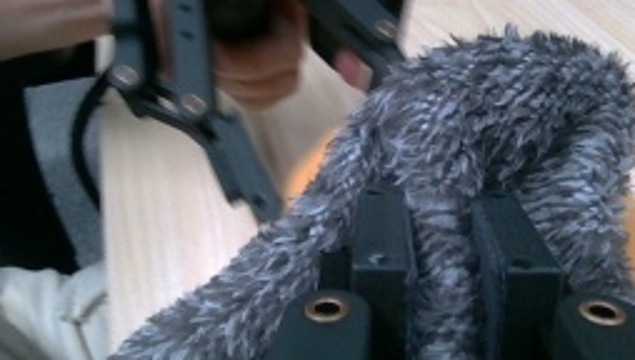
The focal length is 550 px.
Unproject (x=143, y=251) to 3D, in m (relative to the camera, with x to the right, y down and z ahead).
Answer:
(-0.085, 0.036, 0.281)

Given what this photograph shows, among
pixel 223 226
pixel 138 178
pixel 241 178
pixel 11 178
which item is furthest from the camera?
pixel 11 178

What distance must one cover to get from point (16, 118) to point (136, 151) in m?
0.153

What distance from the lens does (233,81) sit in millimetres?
225

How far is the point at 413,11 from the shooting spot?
1.260 ft

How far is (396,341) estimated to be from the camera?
0.072 m

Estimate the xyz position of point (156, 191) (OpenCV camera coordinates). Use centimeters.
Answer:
(-8.7, 0.6, 31.0)

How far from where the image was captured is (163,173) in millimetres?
318

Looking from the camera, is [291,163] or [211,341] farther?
[291,163]

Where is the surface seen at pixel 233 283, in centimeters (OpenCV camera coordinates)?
(-1.3, 1.7, 9.1)

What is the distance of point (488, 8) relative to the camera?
1.206 feet

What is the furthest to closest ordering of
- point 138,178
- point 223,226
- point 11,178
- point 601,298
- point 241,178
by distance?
point 11,178 → point 138,178 → point 223,226 → point 241,178 → point 601,298

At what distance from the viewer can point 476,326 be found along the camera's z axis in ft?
0.255

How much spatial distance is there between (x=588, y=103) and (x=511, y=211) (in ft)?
0.083

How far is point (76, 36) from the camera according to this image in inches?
12.36

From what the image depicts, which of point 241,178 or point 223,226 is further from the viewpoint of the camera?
point 223,226

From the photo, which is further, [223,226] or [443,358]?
[223,226]

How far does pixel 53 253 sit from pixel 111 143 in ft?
0.667

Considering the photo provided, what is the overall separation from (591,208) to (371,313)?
0.140ft

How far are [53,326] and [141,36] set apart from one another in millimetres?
248

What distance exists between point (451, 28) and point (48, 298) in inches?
12.59

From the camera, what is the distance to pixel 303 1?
0.191 metres

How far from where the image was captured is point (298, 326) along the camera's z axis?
0.213ft
